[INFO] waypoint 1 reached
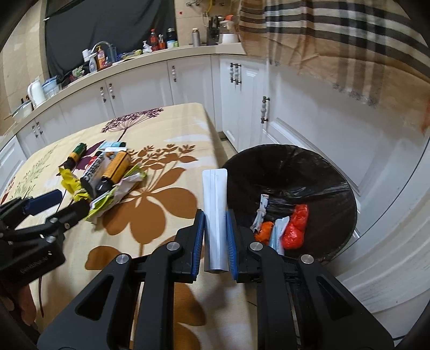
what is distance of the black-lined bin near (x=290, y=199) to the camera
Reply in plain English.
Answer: The scene depth at the black-lined bin near (x=290, y=199) is 0.355 m.
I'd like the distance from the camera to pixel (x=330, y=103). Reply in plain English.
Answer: By my estimate, pixel (x=330, y=103) is 0.314 m from the camera.
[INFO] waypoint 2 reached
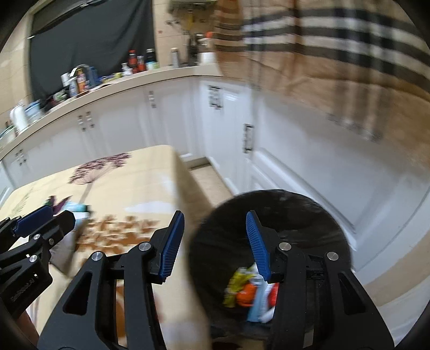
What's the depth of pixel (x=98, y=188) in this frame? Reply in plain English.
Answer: From where the picture was taken, pixel (x=98, y=188) is about 0.243 m away.
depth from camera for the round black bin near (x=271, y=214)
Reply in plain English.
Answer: Seen from the camera, the round black bin near (x=271, y=214) lies at a depth of 0.330 m.
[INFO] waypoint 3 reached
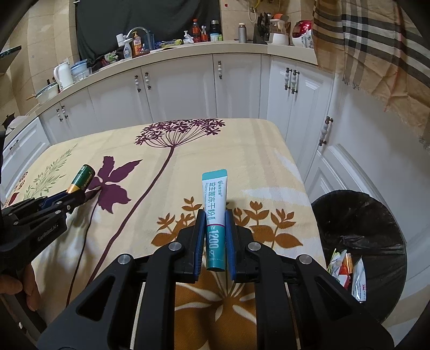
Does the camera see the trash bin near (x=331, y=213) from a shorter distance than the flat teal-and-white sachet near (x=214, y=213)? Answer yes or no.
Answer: no
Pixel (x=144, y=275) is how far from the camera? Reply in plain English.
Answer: The estimated depth of pixel (x=144, y=275) from the camera is 0.064 m.
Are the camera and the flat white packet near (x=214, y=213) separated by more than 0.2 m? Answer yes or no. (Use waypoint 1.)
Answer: no
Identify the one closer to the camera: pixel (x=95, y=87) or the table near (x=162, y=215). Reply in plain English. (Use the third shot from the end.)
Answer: Weighing pixel (x=95, y=87) against the table near (x=162, y=215) for camera distance, the nearer is the table near (x=162, y=215).
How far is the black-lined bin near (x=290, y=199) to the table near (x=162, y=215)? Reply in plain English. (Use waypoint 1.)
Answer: The Euclidean distance from the black-lined bin near (x=290, y=199) to the table near (x=162, y=215) measures 0.304 m.
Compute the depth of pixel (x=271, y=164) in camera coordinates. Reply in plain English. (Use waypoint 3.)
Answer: Pixel (x=271, y=164) lies at roughly 0.205 m from the camera.
